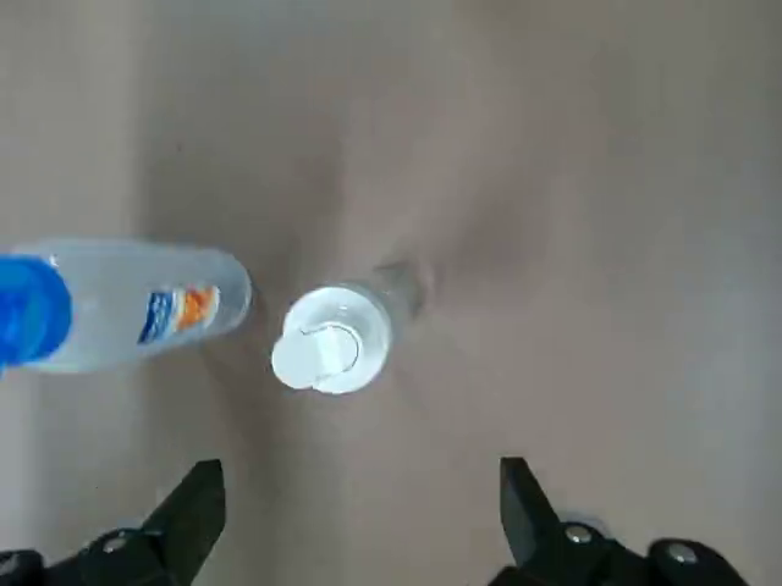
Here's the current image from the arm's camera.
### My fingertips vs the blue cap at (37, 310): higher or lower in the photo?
lower

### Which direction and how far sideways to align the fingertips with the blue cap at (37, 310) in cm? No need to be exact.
left 18

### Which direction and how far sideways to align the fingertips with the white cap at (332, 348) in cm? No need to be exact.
left 2

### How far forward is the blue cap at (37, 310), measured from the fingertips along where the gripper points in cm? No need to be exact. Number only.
10

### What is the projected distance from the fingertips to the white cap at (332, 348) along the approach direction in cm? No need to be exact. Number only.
8

